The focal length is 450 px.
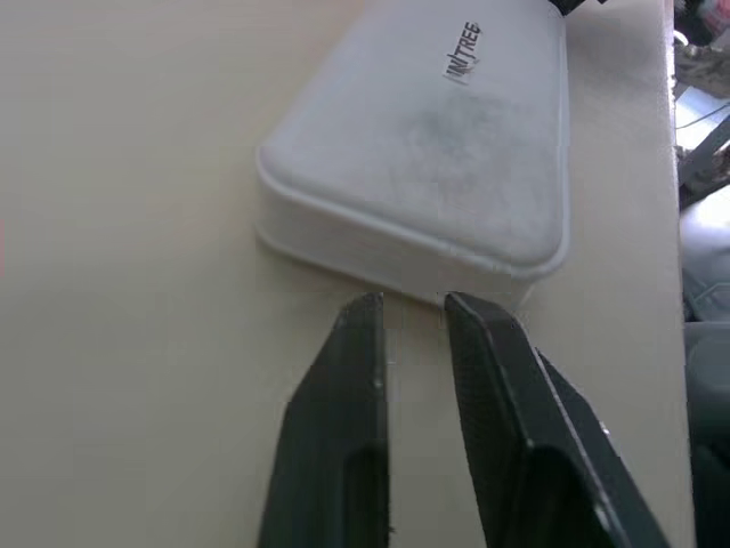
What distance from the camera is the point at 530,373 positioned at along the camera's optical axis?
0.07 m

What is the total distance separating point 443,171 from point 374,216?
1.00 inches

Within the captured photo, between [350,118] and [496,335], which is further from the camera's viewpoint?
[350,118]

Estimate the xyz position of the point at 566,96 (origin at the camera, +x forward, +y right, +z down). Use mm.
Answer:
(167, 75, -67)

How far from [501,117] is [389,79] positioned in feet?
0.12

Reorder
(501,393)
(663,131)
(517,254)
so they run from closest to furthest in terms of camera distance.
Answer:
1. (501,393)
2. (517,254)
3. (663,131)

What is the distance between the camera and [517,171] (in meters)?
0.13

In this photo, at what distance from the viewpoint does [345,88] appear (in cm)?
13.6

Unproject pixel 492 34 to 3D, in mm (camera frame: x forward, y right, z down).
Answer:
(172, 49, -93)

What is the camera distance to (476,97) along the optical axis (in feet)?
0.48

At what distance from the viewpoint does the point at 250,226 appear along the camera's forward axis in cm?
14.1

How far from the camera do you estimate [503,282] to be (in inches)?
4.65

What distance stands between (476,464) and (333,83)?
0.11 metres

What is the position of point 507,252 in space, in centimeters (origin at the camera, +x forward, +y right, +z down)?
(11.4, 3.6, -0.6)

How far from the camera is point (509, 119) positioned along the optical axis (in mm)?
143

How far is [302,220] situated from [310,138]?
0.075 ft

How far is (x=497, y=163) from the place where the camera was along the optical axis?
130 millimetres

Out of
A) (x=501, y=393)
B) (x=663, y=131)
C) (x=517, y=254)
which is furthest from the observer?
(x=663, y=131)

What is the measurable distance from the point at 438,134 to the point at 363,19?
0.206 feet

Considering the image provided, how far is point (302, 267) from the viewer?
135 millimetres

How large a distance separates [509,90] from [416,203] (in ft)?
0.22

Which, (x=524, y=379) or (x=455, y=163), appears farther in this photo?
(x=455, y=163)

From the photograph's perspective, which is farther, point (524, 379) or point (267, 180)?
point (267, 180)
